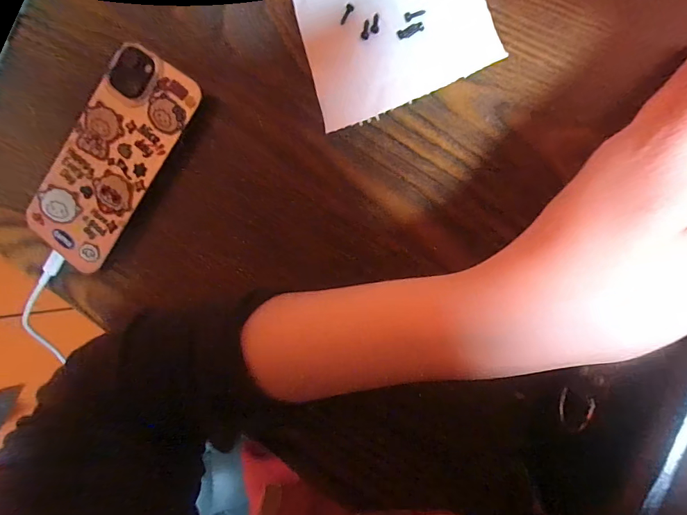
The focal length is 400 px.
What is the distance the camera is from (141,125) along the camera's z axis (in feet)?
0.785

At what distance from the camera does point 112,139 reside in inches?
9.46

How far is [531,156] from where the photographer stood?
0.706ft

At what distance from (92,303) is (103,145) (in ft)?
0.317

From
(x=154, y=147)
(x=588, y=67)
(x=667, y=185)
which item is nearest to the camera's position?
(x=667, y=185)

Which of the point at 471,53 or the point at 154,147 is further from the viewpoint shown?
the point at 154,147

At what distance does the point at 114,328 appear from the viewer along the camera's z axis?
240mm

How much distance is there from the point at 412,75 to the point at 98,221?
7.90 inches

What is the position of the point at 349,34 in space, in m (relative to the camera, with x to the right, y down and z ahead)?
(0.003, -0.129, 0.230)

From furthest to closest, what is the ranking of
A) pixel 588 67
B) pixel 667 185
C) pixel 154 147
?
pixel 154 147
pixel 588 67
pixel 667 185

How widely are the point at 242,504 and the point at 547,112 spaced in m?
0.289

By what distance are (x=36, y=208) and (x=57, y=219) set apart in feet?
0.044

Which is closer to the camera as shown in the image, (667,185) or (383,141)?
(667,185)

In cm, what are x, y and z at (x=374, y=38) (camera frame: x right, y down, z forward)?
(1.8, -12.5, 22.7)

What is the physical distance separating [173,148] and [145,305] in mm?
106

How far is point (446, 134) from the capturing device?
22.2cm

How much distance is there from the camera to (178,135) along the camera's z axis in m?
0.237

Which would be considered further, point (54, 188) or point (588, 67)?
point (54, 188)

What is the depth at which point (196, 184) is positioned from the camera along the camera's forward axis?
0.828 feet

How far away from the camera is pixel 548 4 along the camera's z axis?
8.42 inches

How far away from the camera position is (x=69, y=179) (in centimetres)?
24.1

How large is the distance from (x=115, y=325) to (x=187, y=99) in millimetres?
143

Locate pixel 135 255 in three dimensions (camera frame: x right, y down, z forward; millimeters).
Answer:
(-131, -1, 253)
